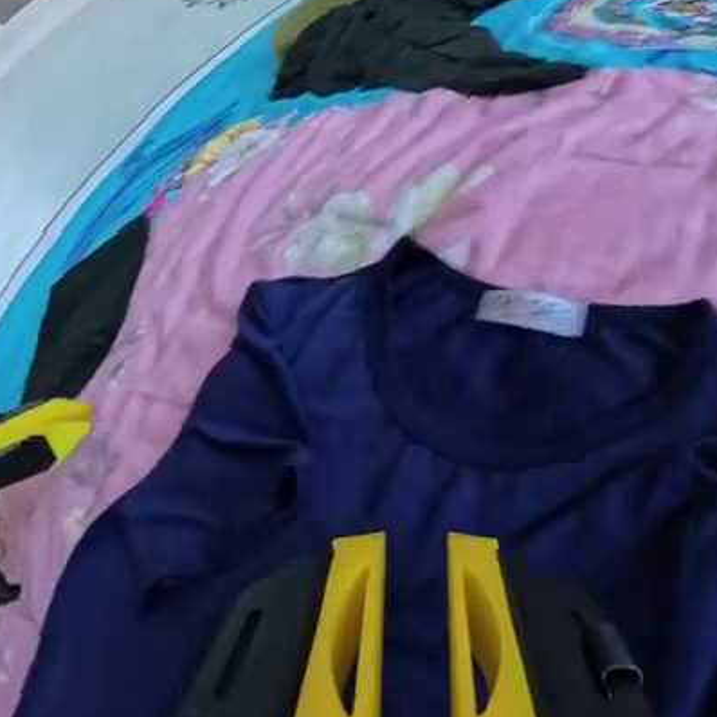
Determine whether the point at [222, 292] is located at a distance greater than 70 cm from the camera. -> no
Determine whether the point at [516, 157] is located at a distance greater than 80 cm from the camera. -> no
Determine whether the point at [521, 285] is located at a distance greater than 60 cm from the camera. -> no
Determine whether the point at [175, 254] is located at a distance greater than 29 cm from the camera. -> yes
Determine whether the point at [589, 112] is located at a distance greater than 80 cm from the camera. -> no
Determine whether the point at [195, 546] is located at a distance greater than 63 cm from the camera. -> no
